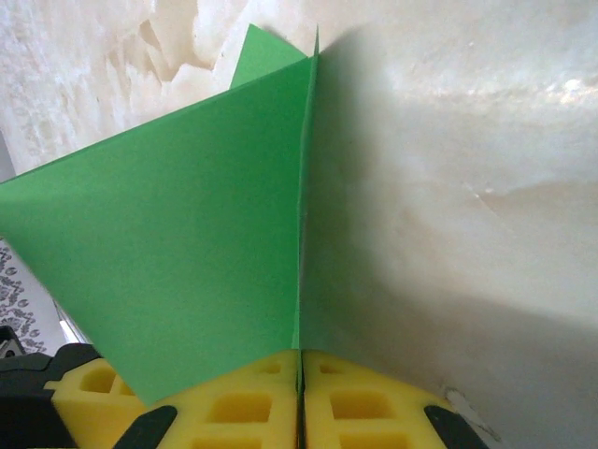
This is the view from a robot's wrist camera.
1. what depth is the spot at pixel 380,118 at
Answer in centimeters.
~7.0cm
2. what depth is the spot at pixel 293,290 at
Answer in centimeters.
~9.3cm
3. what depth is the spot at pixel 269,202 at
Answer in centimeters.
~8.4cm
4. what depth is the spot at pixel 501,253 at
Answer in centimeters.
~6.1cm
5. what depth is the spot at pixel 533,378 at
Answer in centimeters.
~6.3cm
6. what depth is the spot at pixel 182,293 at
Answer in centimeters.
~8.9cm
